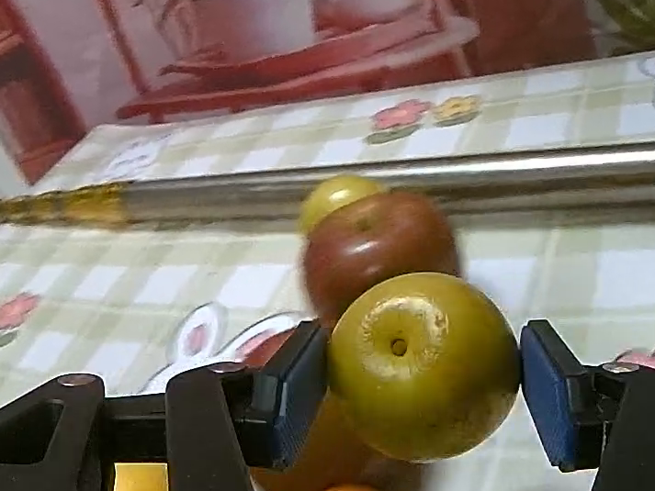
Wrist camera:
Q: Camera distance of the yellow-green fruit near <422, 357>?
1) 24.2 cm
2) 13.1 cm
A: 2
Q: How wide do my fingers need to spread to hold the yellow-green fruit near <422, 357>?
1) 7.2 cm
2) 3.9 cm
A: 2
